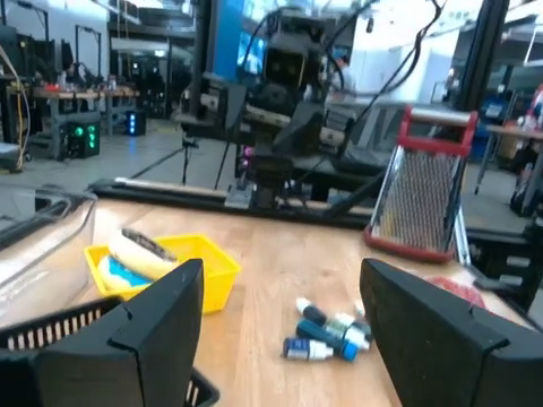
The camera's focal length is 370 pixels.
The gap between the jaw tips and the white cap at (303, 303) is about 14 in.
Using the gripper's own axes, the move from the fingertips to the black basket at (34, 334) is 7 in to the left, 5 in down and 6 in forward.
Measured sideways from the fingers, the position of the small bottle at (303, 349) is 2 in to the right.
The fingertips would come level with the small bottle at (303, 349) after a forward move of 8 in.
